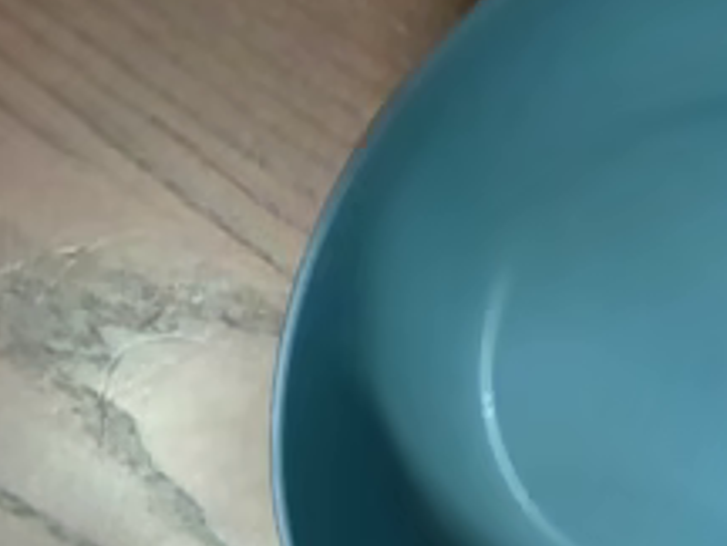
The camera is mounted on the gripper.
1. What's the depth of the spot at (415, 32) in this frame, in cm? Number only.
24.3
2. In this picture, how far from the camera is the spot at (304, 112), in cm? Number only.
24.6
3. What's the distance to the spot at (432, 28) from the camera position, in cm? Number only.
24.2
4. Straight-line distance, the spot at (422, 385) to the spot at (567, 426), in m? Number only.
0.036
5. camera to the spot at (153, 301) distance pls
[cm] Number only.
25.6
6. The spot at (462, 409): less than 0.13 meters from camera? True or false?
False
